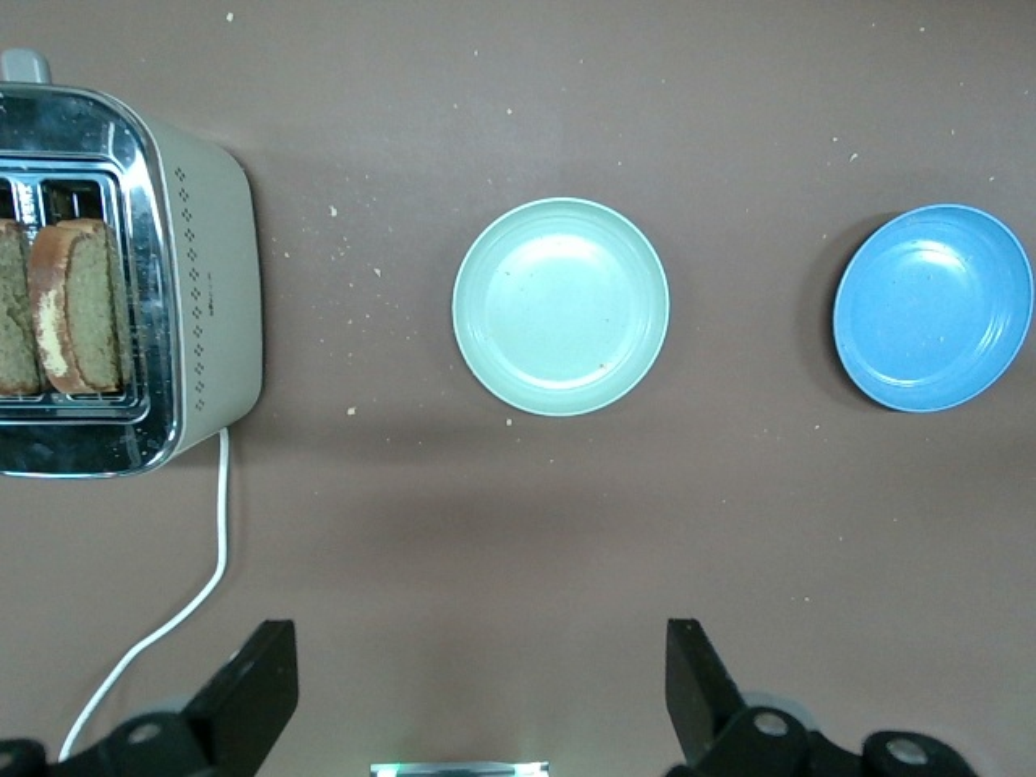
is the plate located at (559, 292) thinner than 20 in across
A) No B) Yes
Answer:
B)
How long would the bread slice located at (70, 263) be if I held it up to a ruler?
A) 4.0 in B) 2.0 in C) 2.8 in D) 5.7 in
Answer:
A)
Depth reading at the plate located at (559, 292)?
A) 10.0 in B) 23.1 in C) 15.2 in
Answer:
B)
Work out how far the toaster located at (81, 157) is from the camera's viewpoint.
A) 10.6 in B) 7.6 in C) 14.9 in
Answer:
C)
